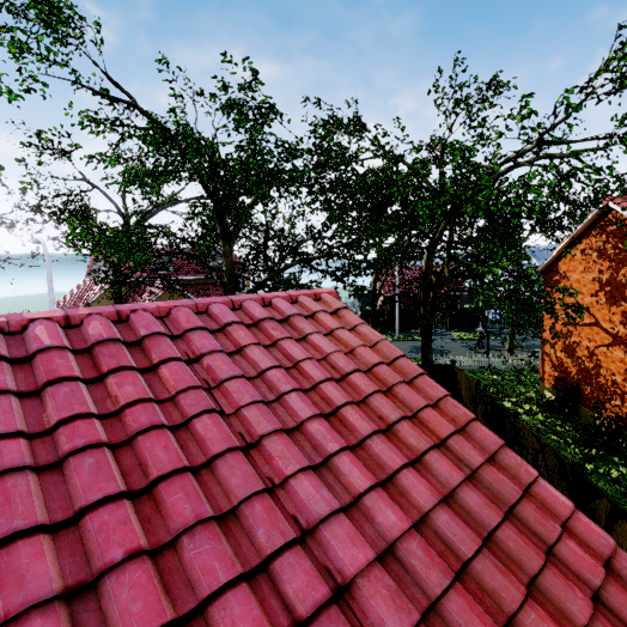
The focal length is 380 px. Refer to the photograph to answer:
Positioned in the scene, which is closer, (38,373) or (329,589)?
(329,589)

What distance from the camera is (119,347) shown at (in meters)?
4.42

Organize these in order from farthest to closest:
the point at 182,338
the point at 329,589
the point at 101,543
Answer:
the point at 182,338, the point at 329,589, the point at 101,543

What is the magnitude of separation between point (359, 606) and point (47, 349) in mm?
3731

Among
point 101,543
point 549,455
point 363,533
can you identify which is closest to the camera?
point 101,543

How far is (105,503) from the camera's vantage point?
3003 mm

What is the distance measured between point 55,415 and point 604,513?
412 inches

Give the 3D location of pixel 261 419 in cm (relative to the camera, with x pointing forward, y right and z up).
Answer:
(410, -53, -110)

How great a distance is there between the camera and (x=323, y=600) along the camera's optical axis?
2.87 m

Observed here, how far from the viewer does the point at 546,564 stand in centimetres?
373

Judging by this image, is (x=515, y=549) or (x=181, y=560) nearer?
(x=181, y=560)

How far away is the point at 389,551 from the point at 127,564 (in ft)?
6.91

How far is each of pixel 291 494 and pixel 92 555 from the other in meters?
1.53

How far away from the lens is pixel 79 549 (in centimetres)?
279

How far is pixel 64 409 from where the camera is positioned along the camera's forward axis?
3.53 meters

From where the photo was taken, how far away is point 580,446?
1461 centimetres

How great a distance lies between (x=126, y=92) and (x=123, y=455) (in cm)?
1448

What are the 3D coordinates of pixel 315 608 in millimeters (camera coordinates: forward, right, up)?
(2812, 26, -2099)

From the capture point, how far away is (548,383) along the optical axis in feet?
64.7

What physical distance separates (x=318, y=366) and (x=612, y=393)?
15897mm

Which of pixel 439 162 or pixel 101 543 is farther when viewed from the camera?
pixel 439 162

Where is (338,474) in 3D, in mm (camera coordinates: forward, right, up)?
(3910, 264, -1617)

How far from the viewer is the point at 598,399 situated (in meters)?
15.8
